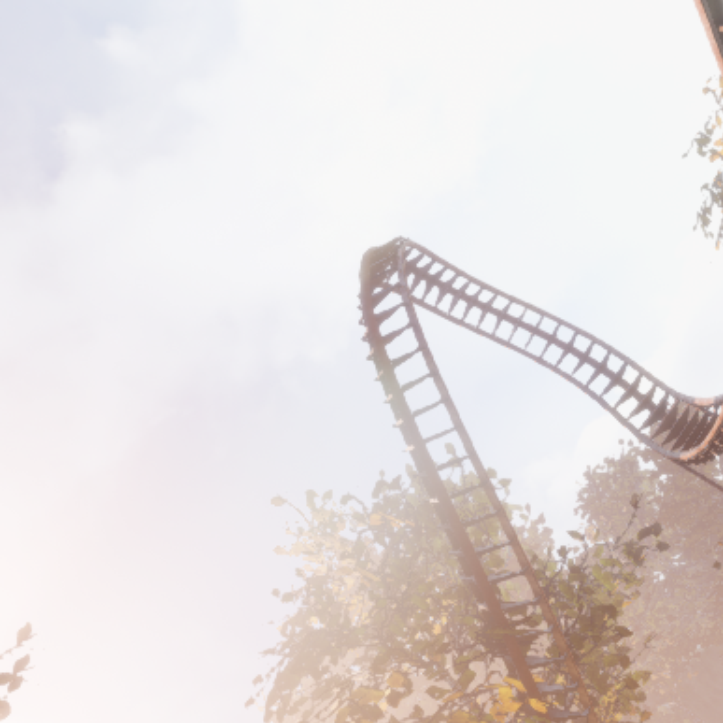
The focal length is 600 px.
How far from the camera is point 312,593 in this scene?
75.4ft

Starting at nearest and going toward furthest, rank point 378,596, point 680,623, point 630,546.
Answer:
point 378,596
point 630,546
point 680,623

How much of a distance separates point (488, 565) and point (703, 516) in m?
59.8

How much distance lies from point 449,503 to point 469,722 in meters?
6.20

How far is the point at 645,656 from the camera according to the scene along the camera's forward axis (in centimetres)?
6699

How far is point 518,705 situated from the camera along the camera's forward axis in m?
17.8

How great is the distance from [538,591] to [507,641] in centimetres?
174

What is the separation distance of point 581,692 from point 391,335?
1198cm

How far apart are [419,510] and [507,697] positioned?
729 cm

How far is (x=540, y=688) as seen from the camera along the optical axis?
18.8 meters

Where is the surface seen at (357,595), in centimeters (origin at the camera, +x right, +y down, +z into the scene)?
(-29, 1129, 3007)

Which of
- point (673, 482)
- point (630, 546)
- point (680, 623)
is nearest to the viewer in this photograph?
point (630, 546)

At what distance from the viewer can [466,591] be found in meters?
21.5

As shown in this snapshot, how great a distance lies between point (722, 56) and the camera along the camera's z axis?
287 inches

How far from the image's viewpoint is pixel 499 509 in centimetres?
1836

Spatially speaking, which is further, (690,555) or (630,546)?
(690,555)

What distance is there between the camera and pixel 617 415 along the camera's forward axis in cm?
2597

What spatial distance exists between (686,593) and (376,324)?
245 ft

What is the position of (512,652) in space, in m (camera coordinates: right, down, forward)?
(4.36, 8.45, 18.37)

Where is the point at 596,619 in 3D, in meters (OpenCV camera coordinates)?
(7.72, 8.45, 20.85)

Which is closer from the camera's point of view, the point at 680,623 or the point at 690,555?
the point at 690,555

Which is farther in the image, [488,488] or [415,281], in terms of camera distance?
[415,281]

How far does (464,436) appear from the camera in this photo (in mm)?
18623
